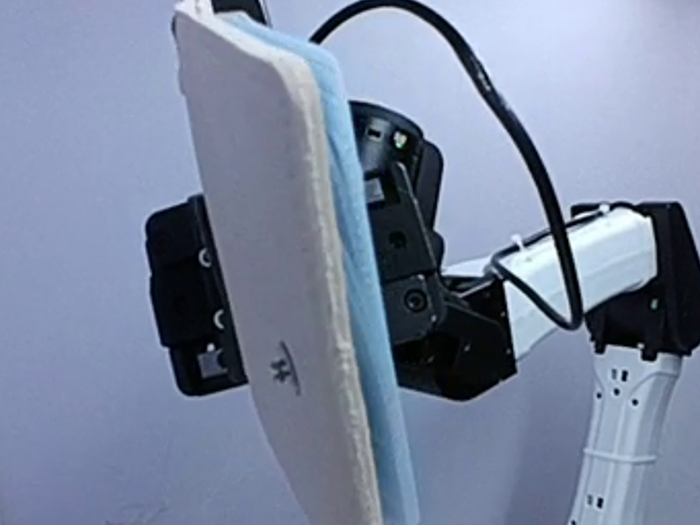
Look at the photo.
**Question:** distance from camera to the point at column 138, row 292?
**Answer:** 80.1 centimetres

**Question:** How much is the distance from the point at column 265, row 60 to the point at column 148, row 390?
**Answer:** 74.4 centimetres

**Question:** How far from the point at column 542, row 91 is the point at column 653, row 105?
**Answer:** 12.3 centimetres

